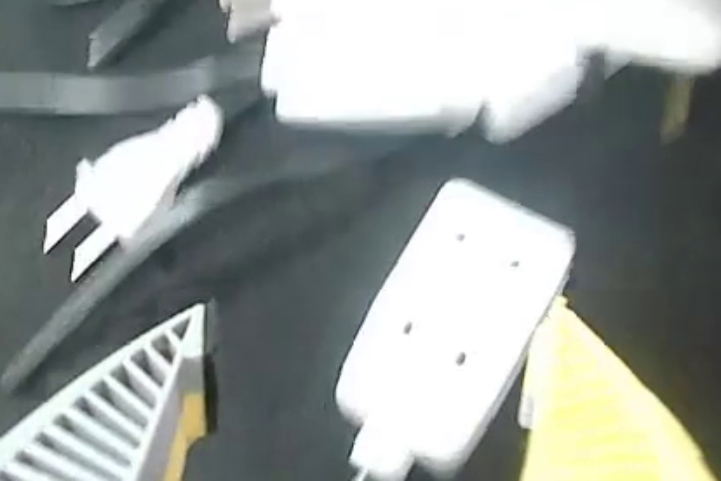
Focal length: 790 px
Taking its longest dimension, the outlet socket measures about 6.5 cm.
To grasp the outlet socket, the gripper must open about 3.2 cm.
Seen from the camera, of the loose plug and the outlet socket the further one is the loose plug.
